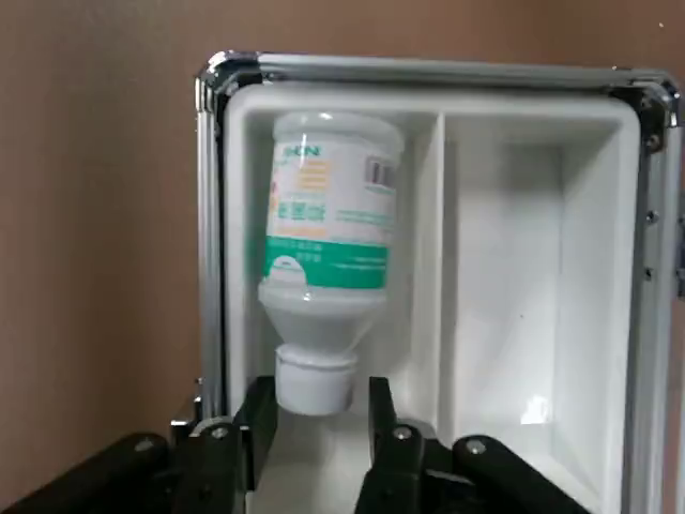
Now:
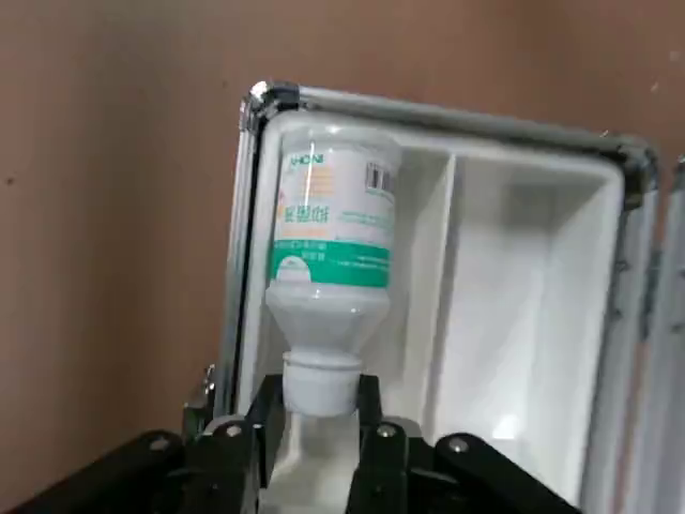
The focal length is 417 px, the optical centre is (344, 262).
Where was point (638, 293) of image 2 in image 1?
[669, 248]
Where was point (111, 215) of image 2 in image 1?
[90, 228]
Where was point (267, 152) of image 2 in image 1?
[231, 133]
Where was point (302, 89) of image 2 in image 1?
[261, 56]
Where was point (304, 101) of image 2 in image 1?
[266, 71]
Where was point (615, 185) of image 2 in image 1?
[631, 128]
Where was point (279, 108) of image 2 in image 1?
[240, 82]
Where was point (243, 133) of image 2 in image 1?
[201, 114]
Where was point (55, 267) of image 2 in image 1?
[37, 289]
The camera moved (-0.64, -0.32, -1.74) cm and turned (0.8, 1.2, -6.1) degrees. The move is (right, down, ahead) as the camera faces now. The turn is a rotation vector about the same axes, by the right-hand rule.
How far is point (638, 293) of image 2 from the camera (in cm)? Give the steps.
In image 1: (669, 248)
Lens distortion: small
Without the rotation = (669, 248) rotated by (-0.8, -1.2, 6.1) degrees = (655, 288)
Parallax in x = 655 - 638 = 17 px
Pixels from centre = 655 - 344 = 311 px
Depth = (focal length * move right - pixels from centre * move ahead) / parallax = (417 * (-0.64) - 311 * (-1.74)) / 17 = (-266.88 - (-541.14)) / 17 = 274.26 / 17 = 16.1 cm
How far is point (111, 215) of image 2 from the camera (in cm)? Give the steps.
In image 1: (90, 228)
Lens distortion: small
Without the rotation = (90, 228) rotated by (-0.8, -1.2, 6.1) degrees = (83, 206)
Parallax in x = 83 - 111 = -28 px
Pixels from centre = 83 - 344 = -261 px
Depth = (focal length * move right - pixels from centre * move ahead) / parallax = (417 * (-0.64) - (-261) * (-1.74)) / (-28) = (-266.88 - 454.14) / (-28) = -721.02 / (-28) = 25.8 cm
